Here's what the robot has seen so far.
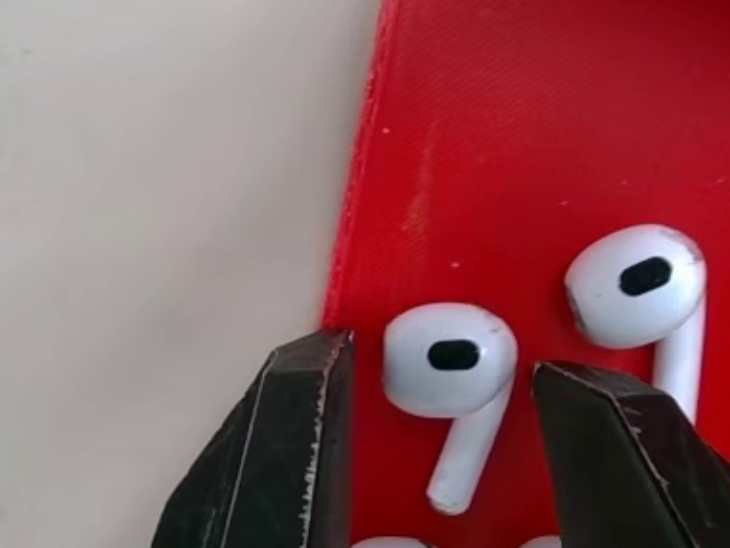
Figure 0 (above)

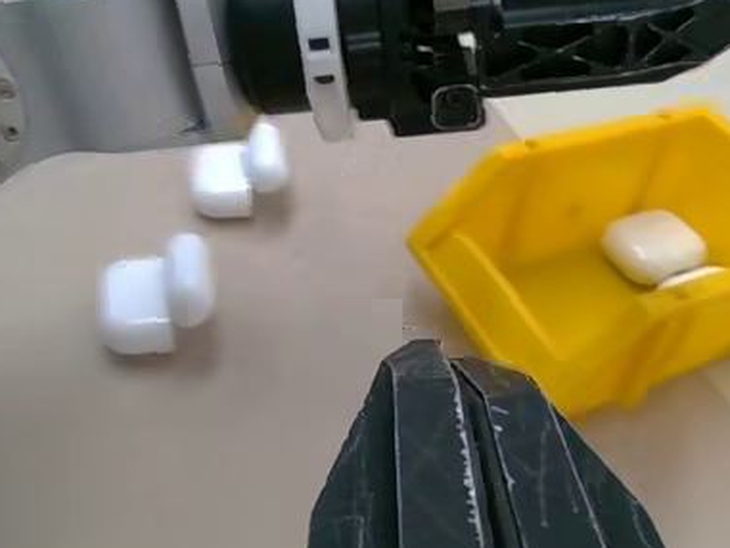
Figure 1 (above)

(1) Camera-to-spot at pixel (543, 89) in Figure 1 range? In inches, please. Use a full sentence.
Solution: The distance from the camera to the spot at pixel (543, 89) in Figure 1 comes out to 8.0 inches.
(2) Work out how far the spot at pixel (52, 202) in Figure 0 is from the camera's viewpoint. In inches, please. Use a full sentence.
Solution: The spot at pixel (52, 202) in Figure 0 sits 3.9 inches from the camera.
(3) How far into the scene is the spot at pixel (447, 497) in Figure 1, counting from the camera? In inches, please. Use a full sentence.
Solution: The spot at pixel (447, 497) in Figure 1 appears at a camera distance of 2.4 inches.
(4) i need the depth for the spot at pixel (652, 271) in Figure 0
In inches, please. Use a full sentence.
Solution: Looking through the camera, the spot at pixel (652, 271) in Figure 0 is about 3.8 inches away.
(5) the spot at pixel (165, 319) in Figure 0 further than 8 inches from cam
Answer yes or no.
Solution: no
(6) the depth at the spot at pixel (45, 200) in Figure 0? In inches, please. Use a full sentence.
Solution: The distance from the camera to the spot at pixel (45, 200) in Figure 0 comes out to 3.9 inches.
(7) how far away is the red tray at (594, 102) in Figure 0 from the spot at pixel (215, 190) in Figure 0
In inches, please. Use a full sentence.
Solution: Going straight from the spot at pixel (215, 190) in Figure 0 to the red tray at (594, 102) in Figure 0 covers 2.0 inches.
